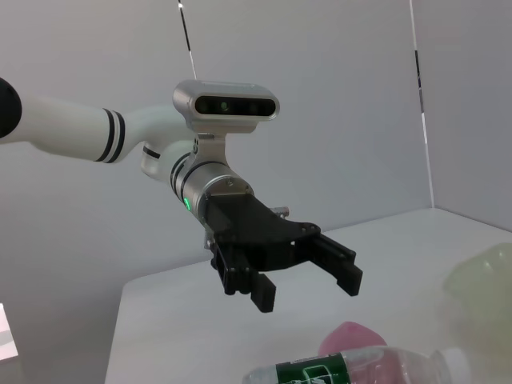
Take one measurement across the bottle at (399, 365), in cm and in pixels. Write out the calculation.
True span ~ 14.9 cm
Edge pixels: (276, 365), (468, 365)
Span in pixels = 468 - 276 = 192 px
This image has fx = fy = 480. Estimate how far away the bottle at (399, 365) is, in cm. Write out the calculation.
Depth = focal length * true span / span in pixels = 480 * 14.9 / 192 = 37.2 cm
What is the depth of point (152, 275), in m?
0.829
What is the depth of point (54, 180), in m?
0.803
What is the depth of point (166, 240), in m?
0.857
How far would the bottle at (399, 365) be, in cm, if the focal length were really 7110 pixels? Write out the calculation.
Depth = focal length * true span / span in pixels = 7110 * 14.9 / 192 = 551.8 cm
